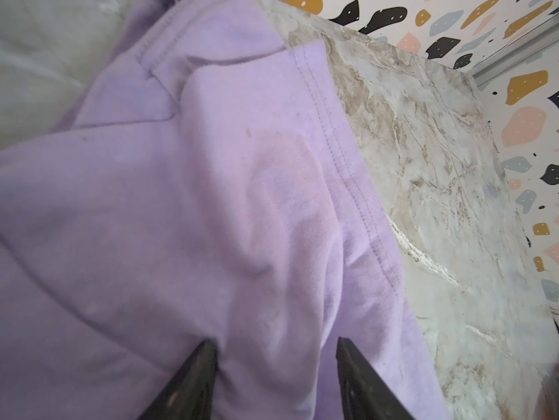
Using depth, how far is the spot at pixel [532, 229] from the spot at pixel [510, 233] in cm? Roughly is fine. 14 centimeters
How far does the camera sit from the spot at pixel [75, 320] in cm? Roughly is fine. 7 centimeters
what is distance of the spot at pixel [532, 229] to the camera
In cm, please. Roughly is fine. 43 centimeters
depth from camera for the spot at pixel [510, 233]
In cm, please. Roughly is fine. 35 centimeters
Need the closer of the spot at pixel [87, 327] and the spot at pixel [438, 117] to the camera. the spot at pixel [87, 327]
